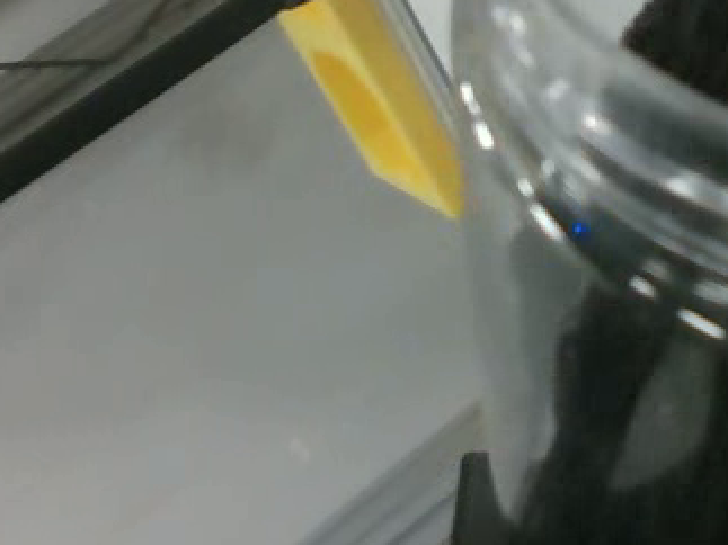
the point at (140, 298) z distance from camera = 1411 millimeters
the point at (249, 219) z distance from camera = 1444 millimeters
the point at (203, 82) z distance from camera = 1700 millimeters
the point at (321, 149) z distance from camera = 1490 millimeters
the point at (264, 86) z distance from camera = 1634 millimeters
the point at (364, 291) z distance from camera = 1283 millimeters
